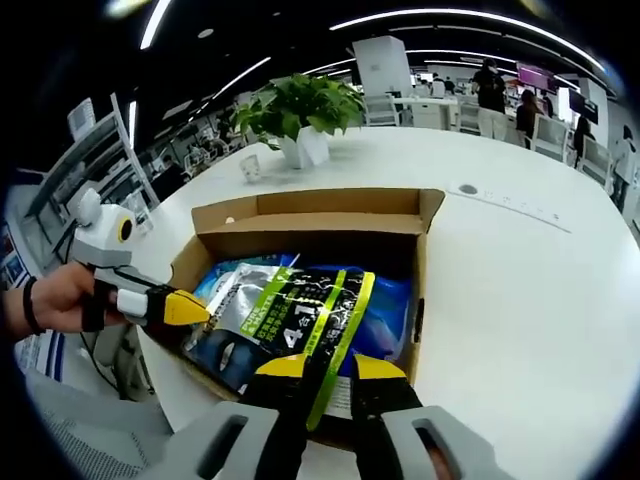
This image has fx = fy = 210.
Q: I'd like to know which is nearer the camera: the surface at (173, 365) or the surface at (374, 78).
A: The surface at (173, 365).
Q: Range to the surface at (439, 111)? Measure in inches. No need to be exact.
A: ~81 inches.
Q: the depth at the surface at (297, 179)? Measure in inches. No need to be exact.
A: ~22 inches.
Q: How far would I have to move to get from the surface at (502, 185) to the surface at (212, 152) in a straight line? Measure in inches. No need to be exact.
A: ~220 inches.
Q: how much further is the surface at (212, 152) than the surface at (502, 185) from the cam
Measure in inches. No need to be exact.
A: ~151 inches.
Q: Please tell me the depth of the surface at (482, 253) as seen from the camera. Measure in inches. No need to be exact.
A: ~9 inches.
